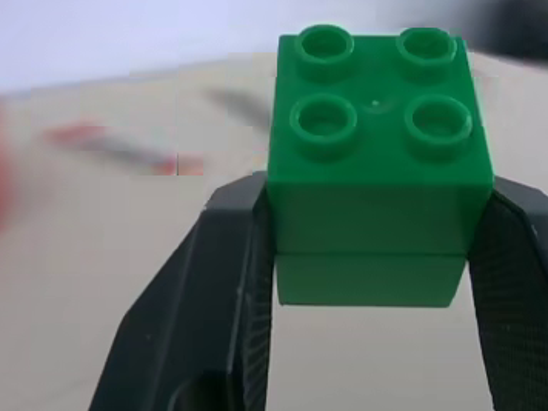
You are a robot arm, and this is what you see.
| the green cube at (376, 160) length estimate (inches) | 2 |
